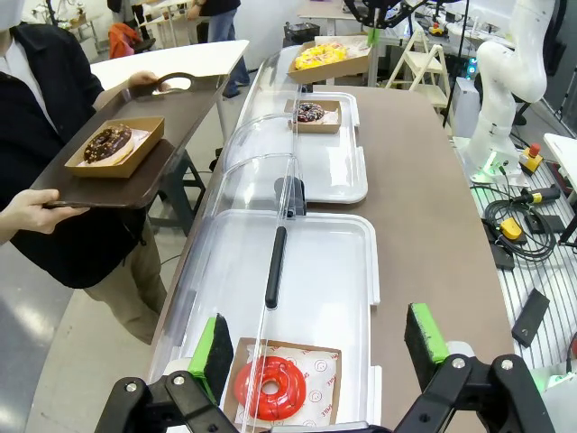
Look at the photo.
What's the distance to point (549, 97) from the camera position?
Maybe 262 centimetres.
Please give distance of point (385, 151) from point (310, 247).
Roughly 35 centimetres.
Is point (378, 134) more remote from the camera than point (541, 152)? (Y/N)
N
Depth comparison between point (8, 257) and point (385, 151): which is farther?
That's point (8, 257).
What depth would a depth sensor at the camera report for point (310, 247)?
Roughly 58 centimetres from the viewpoint.
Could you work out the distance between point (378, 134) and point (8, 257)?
Just about 240 centimetres.
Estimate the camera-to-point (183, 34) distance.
Looks like 325 centimetres.
